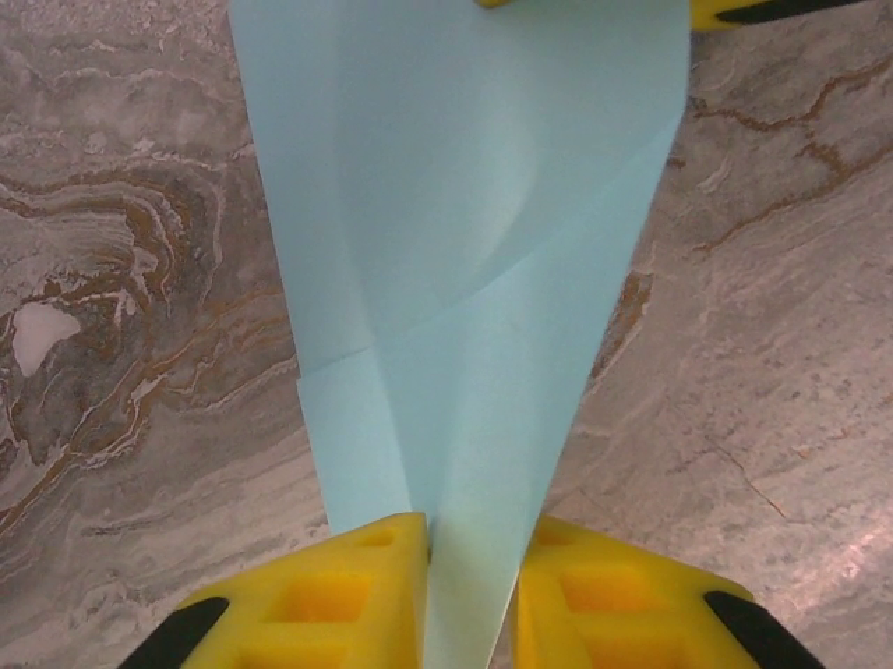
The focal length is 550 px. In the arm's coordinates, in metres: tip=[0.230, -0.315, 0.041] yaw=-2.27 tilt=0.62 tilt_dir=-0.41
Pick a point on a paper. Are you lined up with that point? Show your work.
Paper: at (463, 156)
Spot straight below the gripper: (463, 538)
Gap right in the picture ≈ -0.003 m
Gap up in the picture ≈ 0.078 m
Picture right, in the arm's axes = (cos(yaw), sin(yaw)) = (cos(-2.27), sin(-2.27)) = (-0.644, -0.765)
Picture up, in the arm's axes = (-sin(yaw), cos(yaw)) = (0.765, -0.644)
Move = gap right × picture right + gap up × picture up = -0.003 × (-0.644, -0.765) + 0.078 × (0.765, -0.644) = (0.062, -0.048) m
Goal = tip + move = (0.230, -0.315) + (0.062, -0.048) = (0.292, -0.363) m
Distance to move = √(0.062² + (-0.048)²) = 0.078 m
Lined up (within 0.02 m)? 0.078 ≥ 0.02, so no
